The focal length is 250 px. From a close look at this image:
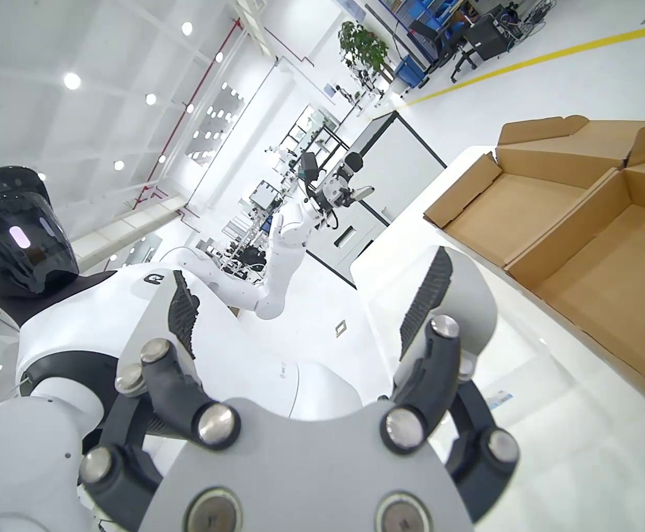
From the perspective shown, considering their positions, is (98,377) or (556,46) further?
(556,46)

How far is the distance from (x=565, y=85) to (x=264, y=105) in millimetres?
5486

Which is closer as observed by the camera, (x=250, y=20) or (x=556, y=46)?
(x=556, y=46)

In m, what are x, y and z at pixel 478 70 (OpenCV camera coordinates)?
(1.952, -2.435, 2.916)

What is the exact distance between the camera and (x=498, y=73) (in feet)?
8.080

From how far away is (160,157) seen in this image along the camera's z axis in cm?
558.0

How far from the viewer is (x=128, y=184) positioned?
5.222m

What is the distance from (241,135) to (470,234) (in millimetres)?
6237

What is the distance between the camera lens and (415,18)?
10.750 ft

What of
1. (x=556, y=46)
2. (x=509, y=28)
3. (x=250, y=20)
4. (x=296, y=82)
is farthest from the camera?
(x=296, y=82)

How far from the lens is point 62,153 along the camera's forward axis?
3.456 m

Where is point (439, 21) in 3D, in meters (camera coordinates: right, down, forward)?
(1.616, -3.368, 3.139)

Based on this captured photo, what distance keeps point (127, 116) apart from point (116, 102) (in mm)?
386

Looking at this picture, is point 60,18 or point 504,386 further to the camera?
point 60,18

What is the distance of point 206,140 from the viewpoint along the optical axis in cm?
559.9

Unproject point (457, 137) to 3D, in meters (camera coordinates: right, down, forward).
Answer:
(1.334, -1.279, 2.427)

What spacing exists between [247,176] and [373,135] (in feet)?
18.024

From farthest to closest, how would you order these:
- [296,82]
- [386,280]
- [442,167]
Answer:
[296,82], [442,167], [386,280]

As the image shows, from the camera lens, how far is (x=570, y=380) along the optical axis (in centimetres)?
29.8

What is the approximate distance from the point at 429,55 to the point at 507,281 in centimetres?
479.8

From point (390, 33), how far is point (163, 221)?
5891 mm

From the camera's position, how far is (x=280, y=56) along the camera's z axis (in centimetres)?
515.7

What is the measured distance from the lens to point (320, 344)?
237.6 centimetres
